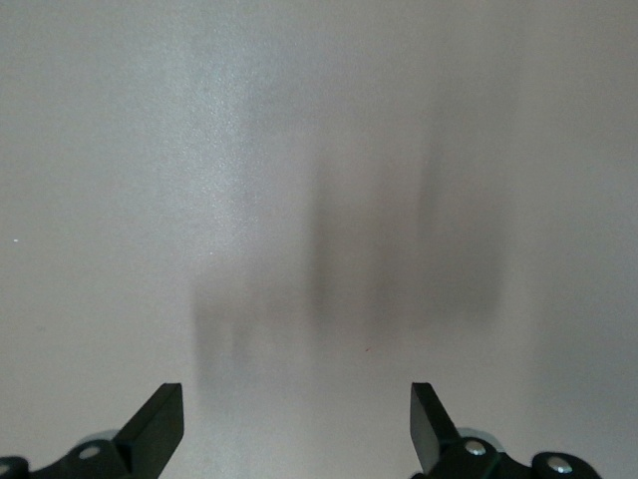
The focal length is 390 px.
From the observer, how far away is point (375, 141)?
18.9cm

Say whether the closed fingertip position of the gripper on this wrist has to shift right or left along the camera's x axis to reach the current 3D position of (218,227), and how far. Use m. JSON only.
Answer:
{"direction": "left", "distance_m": 0.041}

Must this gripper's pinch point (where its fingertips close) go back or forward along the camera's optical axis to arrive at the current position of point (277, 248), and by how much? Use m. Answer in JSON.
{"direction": "forward", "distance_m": 0.032}

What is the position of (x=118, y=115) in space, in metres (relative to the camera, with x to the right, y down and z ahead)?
(-0.096, -0.060, 0.180)

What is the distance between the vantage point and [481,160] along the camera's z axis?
193mm

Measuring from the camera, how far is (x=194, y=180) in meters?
0.187

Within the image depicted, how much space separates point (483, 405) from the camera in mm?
218

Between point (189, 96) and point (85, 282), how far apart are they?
0.349 feet

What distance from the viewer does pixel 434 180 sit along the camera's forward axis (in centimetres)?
19.4

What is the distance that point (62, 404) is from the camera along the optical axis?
0.203 metres

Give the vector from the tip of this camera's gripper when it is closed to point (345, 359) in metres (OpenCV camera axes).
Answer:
(0.023, 0.000, 0.044)

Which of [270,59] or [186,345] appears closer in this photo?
[270,59]

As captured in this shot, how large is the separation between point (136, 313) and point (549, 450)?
0.246 metres

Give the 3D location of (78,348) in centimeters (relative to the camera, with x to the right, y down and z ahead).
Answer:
(-12.6, 5.4, 19.9)

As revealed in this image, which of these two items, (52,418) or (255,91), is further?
(52,418)

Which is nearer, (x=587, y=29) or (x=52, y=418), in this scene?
(x=587, y=29)

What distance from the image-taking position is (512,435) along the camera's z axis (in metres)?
0.223

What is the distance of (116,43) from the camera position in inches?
6.87

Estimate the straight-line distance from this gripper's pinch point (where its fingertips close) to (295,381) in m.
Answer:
0.047

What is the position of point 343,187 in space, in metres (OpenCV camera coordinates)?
(0.011, -0.028, 0.192)

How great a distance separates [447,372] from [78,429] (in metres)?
0.203

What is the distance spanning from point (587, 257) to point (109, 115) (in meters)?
0.253

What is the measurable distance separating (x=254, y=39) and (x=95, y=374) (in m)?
0.187

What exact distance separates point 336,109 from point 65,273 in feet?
0.515

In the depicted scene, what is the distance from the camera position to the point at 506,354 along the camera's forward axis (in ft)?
0.700
